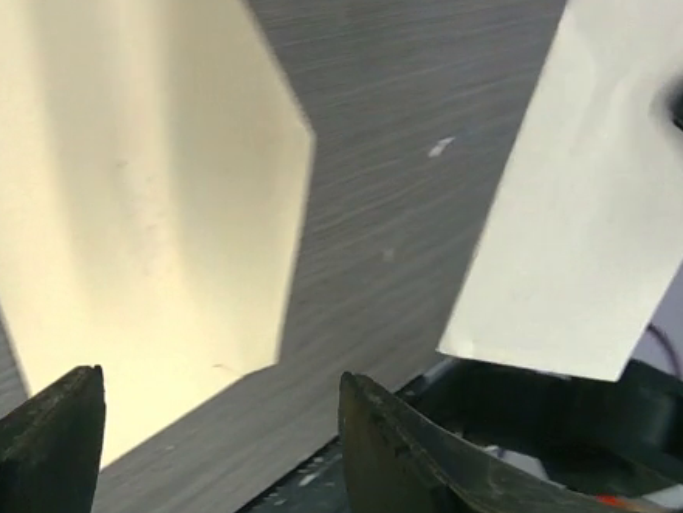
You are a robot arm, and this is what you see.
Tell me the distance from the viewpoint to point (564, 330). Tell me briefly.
Roughly 22.3 cm.
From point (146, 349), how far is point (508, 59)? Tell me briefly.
Looks like 37.5 cm.
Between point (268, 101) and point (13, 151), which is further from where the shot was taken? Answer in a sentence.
The more distant is point (268, 101).
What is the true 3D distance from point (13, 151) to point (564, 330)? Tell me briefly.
Best guess: 20.0 cm.
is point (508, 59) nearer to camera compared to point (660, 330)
Yep.
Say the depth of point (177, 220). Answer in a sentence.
I'd say 29.8 cm.
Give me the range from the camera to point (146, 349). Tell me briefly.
About 29.0 cm.
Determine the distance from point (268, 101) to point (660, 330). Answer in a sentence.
My estimate is 58.0 cm.
